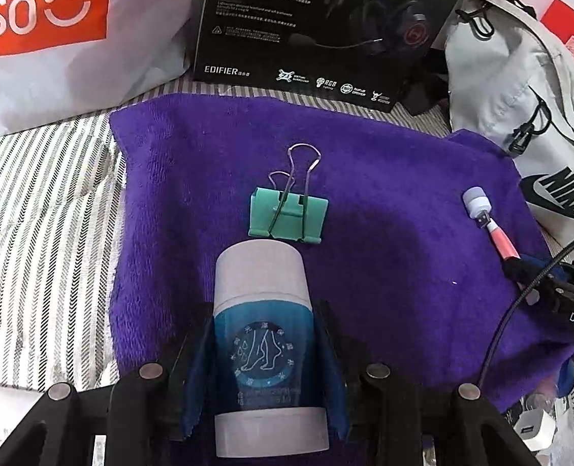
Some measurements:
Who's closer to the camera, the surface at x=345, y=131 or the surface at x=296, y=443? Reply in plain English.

Between the surface at x=345, y=131 and the surface at x=296, y=443, the one closer to the camera is the surface at x=296, y=443.

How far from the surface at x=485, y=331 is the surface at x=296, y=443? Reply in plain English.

The vector from the surface at x=296, y=443 to the surface at x=485, y=331 has a length of 18.2 cm.

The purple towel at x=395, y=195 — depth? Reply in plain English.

The distance between the lens and the purple towel at x=395, y=195 is 22.9 cm.

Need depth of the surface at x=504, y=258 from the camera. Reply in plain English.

The picture puts the surface at x=504, y=258 at a depth of 22.8 cm.

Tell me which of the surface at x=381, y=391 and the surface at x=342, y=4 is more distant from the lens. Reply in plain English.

Between the surface at x=381, y=391 and the surface at x=342, y=4, the object deeper in the scene is the surface at x=342, y=4.

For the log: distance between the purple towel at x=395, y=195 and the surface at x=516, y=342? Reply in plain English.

Going straight from the purple towel at x=395, y=195 to the surface at x=516, y=342 covers 16.1 cm.

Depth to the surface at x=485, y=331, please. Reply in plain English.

The depth of the surface at x=485, y=331 is 18.7 cm.

